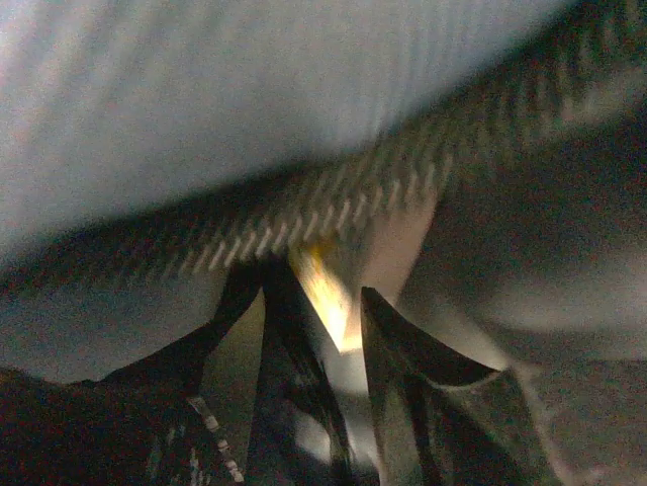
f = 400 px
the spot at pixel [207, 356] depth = 84 millimetres.
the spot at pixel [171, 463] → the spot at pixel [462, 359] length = 58 millimetres.
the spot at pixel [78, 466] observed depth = 47 millimetres.
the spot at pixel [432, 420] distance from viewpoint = 53 millimetres.
